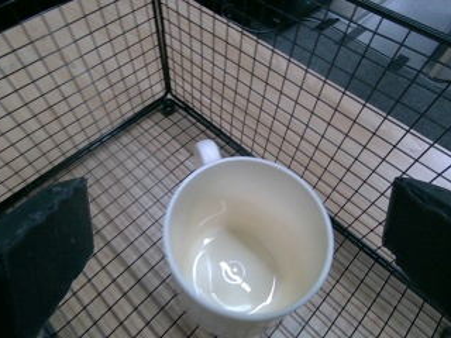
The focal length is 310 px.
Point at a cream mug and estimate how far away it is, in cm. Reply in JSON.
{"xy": [250, 235], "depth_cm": 23.5}
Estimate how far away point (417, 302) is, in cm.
21.6
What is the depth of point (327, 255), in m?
0.14
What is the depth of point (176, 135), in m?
0.30
